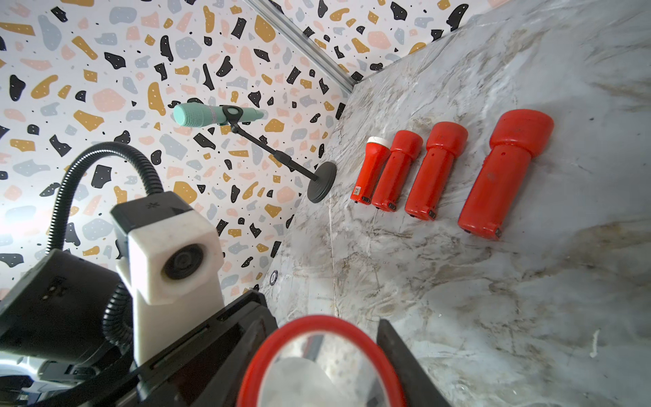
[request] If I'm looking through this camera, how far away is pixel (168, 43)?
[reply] Close to 59.2 centimetres.
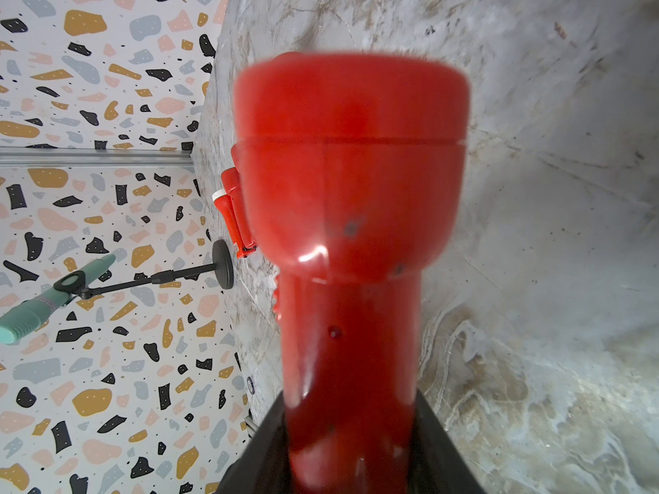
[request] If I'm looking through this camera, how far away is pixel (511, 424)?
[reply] Close to 17.6 centimetres.
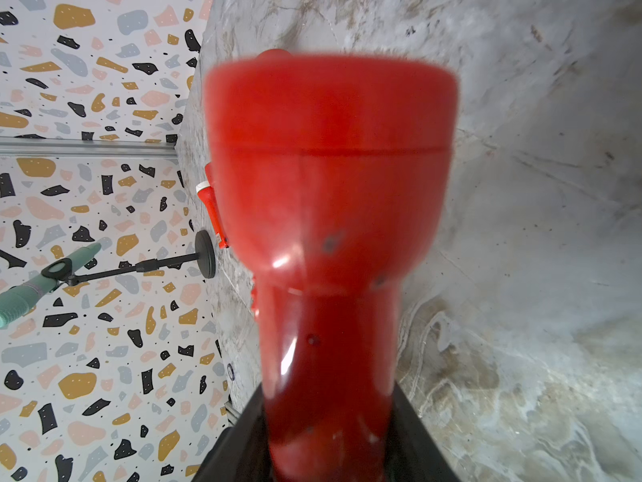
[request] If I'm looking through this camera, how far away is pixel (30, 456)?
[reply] Close to 58.7 centimetres.
